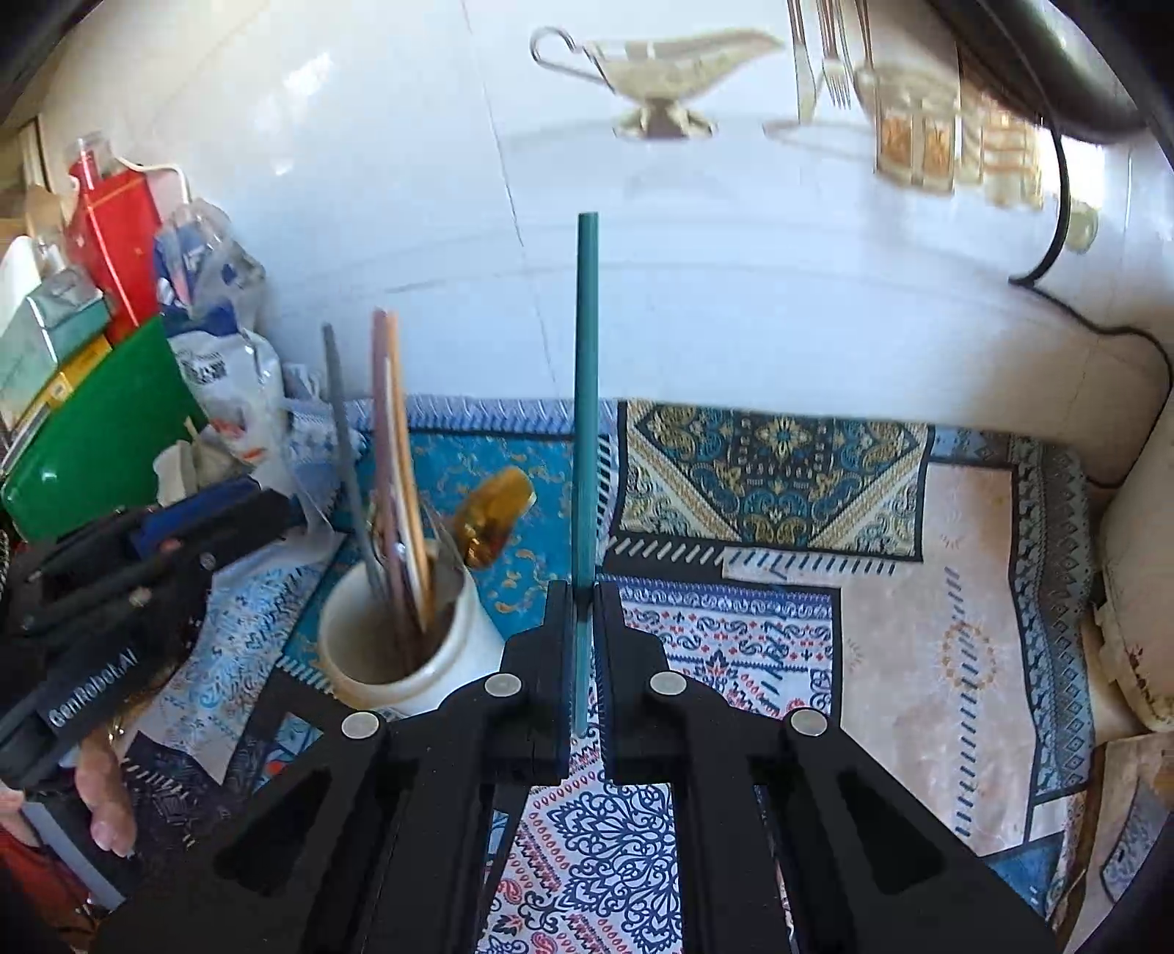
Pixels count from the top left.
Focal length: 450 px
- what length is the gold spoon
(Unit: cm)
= 4.5
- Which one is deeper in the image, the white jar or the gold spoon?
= white jar
